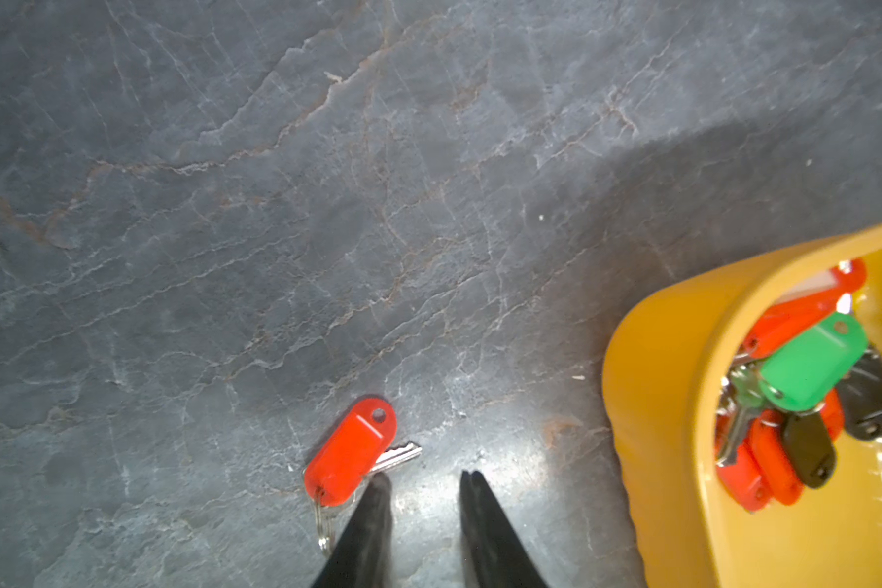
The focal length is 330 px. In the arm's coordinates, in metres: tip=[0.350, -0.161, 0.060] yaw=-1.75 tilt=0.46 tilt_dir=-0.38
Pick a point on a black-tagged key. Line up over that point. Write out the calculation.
Black-tagged key: pixel (808, 446)
Where the gripper would land: (413, 415)
Offset right in the picture ≈ 0.178 m
Offset up in the picture ≈ -0.013 m
Picture right, in the arm's axes = (cos(yaw), sin(yaw)) = (cos(-1.75), sin(-1.75)) = (-0.178, -0.984)
Picture up, in the arm's axes = (-sin(yaw), cos(yaw)) = (0.984, -0.178)
Move = offset right × picture right + offset up × picture up = 0.178 × (-0.178, -0.984) + (-0.013) × (0.984, -0.178) = (-0.044, -0.173) m
New position = tip + move = (0.350, -0.161) + (-0.044, -0.173) = (0.306, -0.334) m
Length of the move = √((-0.044)² + (-0.173)²) = 0.179 m
Lined up already (within 0.02 m)? 0.179 ≥ 0.02, so no
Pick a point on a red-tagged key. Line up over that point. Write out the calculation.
Red-tagged key: pixel (364, 435)
Where the gripper would land: (413, 415)
Offset right in the picture ≈ -0.021 m
Offset up in the picture ≈ -0.006 m
Picture right, in the arm's axes = (cos(yaw), sin(yaw)) = (cos(-1.75), sin(-1.75)) = (-0.178, -0.984)
Picture up, in the arm's axes = (-sin(yaw), cos(yaw)) = (0.984, -0.178)
Move = offset right × picture right + offset up × picture up = -0.021 × (-0.178, -0.984) + (-0.006) × (0.984, -0.178) = (-0.002, 0.022) m
New position = tip + move = (0.350, -0.161) + (-0.002, 0.022) = (0.348, -0.139) m
Length of the move = √((-0.002)² + 0.022²) = 0.022 m
Lined up already (within 0.02 m)? 0.022 ≥ 0.02, so no
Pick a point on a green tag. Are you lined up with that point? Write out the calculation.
Green tag: pixel (814, 359)
Where the gripper would land: (413, 415)
Offset right in the picture ≈ 0.173 m
Offset up in the picture ≈ 0.024 m
Picture right, in the arm's axes = (cos(yaw), sin(yaw)) = (cos(-1.75), sin(-1.75)) = (-0.178, -0.984)
Picture up, in the arm's axes = (-sin(yaw), cos(yaw)) = (0.984, -0.178)
Move = offset right × picture right + offset up × picture up = 0.173 × (-0.178, -0.984) + 0.024 × (0.984, -0.178) = (-0.007, -0.175) m
New position = tip + move = (0.350, -0.161) + (-0.007, -0.175) = (0.343, -0.336) m
Length of the move = √((-0.007)² + (-0.175)²) = 0.175 m
Lined up (within 0.02 m)? 0.175 ≥ 0.02, so no
